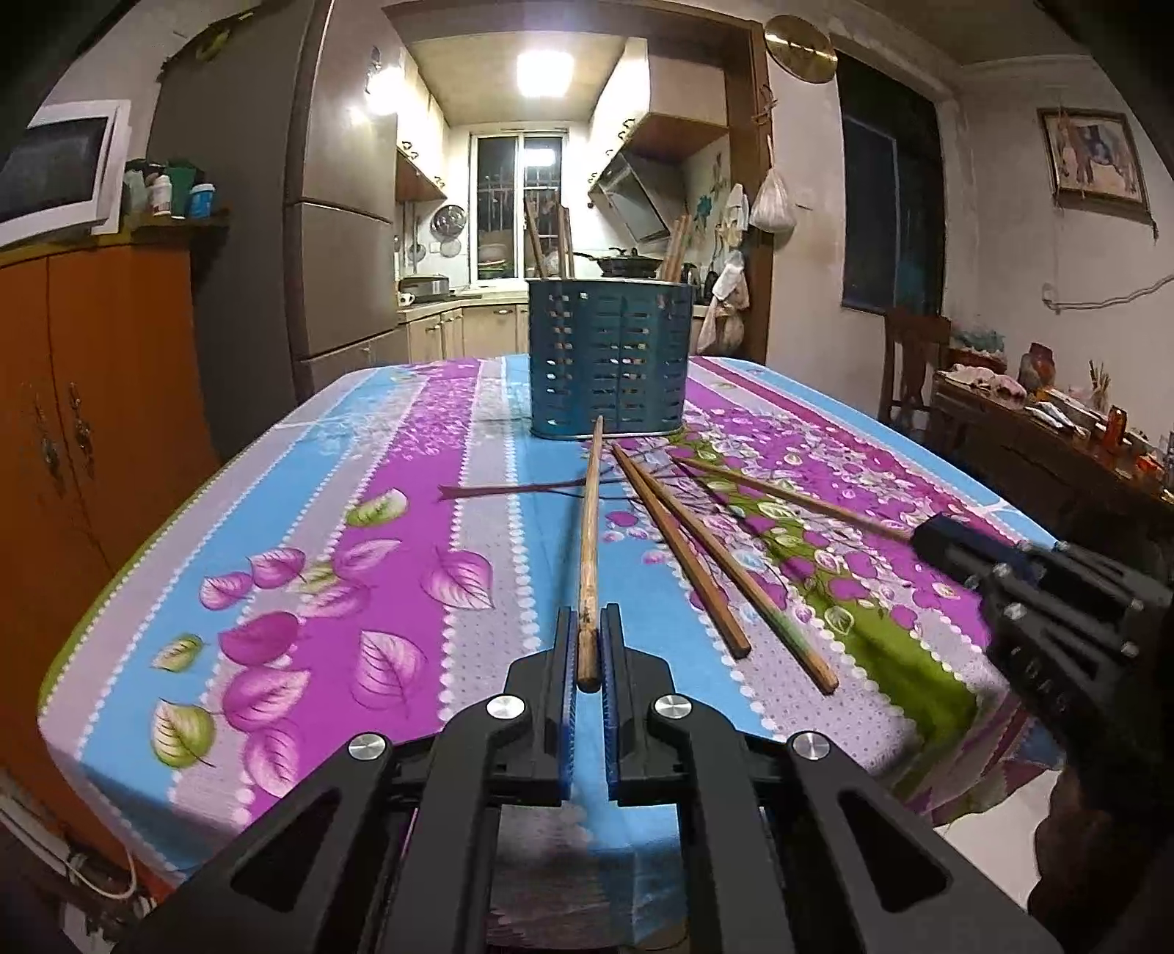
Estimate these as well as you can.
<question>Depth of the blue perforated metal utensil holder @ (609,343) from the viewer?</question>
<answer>Looks like 14.4 in.</answer>
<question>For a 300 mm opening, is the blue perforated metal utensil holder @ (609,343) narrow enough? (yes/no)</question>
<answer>yes</answer>
